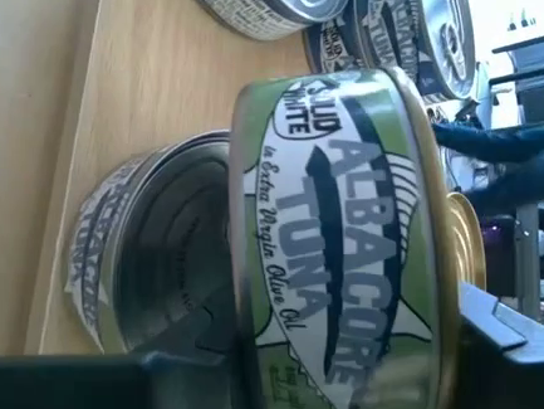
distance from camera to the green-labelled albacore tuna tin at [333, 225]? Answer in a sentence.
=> The camera sees the green-labelled albacore tuna tin at [333, 225] at a depth of 6.5 centimeters.
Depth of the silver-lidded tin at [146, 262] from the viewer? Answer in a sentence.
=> From the lens, the silver-lidded tin at [146, 262] is about 10.8 centimeters away.
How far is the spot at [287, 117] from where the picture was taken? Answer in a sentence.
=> The z-distance from the camera to the spot at [287, 117] is 7.3 centimeters.
